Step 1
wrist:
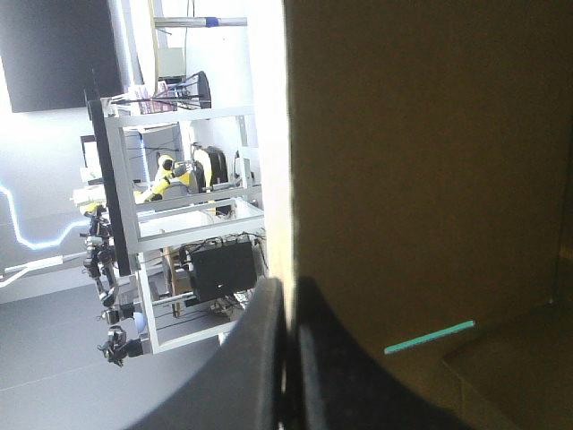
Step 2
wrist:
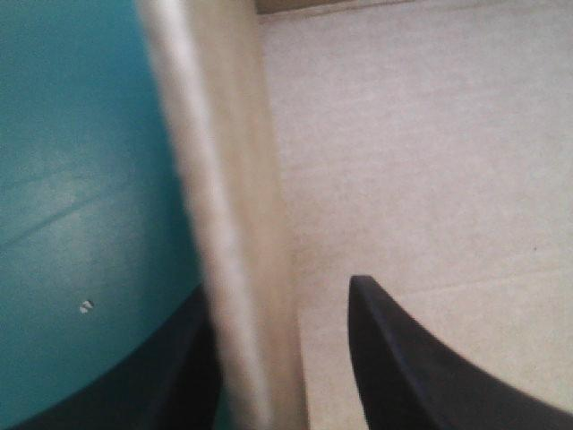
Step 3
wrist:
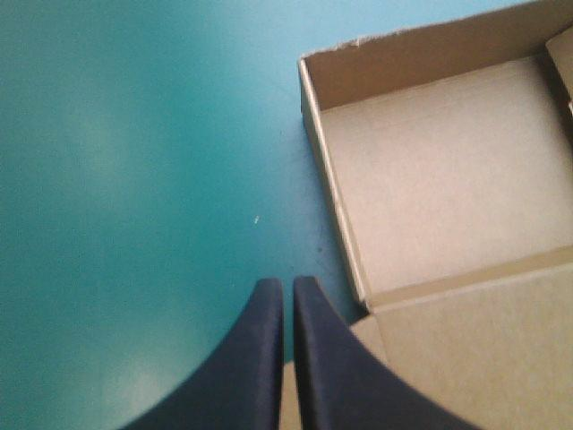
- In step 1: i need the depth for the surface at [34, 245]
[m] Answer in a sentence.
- It's 4.78 m away.
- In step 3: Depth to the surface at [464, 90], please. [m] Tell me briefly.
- Roughly 0.40 m from the viewpoint.
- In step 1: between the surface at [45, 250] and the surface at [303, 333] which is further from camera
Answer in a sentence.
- The surface at [45, 250] is further away.
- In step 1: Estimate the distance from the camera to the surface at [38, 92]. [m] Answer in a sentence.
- That's 4.57 m.
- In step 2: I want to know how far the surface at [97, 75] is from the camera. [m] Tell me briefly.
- Close to 0.14 m.
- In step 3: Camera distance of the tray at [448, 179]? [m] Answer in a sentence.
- It's roughly 0.38 m from the lens.
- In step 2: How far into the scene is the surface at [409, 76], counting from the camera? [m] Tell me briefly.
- Depth: 0.14 m.
